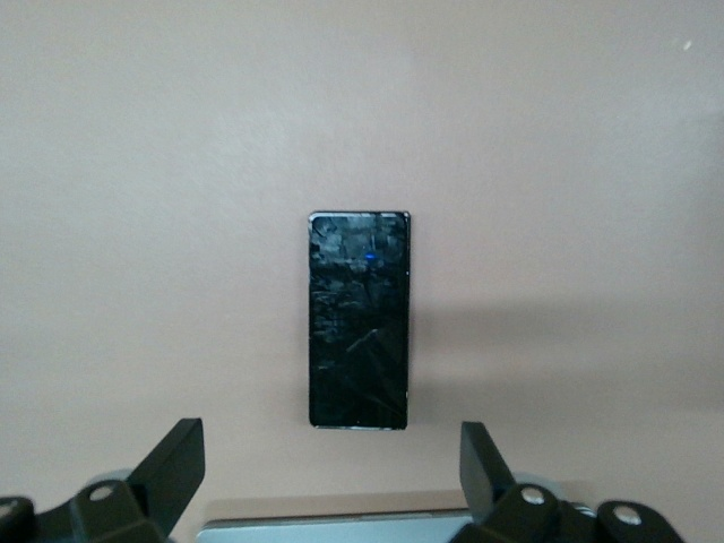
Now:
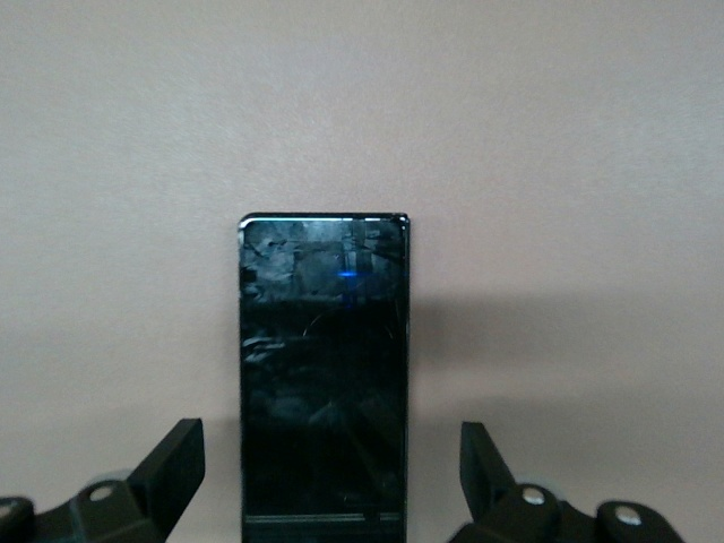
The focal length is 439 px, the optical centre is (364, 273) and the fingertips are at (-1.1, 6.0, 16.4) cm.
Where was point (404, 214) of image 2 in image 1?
[407, 211]
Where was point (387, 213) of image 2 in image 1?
[398, 211]
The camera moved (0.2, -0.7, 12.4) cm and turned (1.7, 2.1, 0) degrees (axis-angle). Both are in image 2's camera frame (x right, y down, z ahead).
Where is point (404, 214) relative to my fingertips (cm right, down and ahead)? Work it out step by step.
Same point in image 1: (407, 211)
Lens distortion: small
Corrected for the turn = (407, 211) rotated by (-1.7, -2.1, 0) degrees = (391, 224)
Disparity in x = 391 - 404 = -13 px
Pixels from centre = 391 - 364 = 27 px
Depth = (focal length * move right - pixels from centre * move ahead) / disparity = (439 * 0.2 - 27 * 12.4) / (-13) = (87.8 - 334.8) / (-13) = -247 / (-13) = 19.0 cm
Right of the camera = (x - centre x) * depth / focal length = (404 - 364) * 19.0 / 439 = 1.7 cm
Down from the camera = (y - centre y) * depth / focal length = (214 - 273) * 19.0 / 439 = -2.6 cm
From the fingertips = (right, down, depth) - fingertips = (1.7, -2.6, 19.0) - (-1.1, 6.0, 16.4) = (2.8, -8.6, 2.6) cm
Would the fingertips close on that exact spot? no
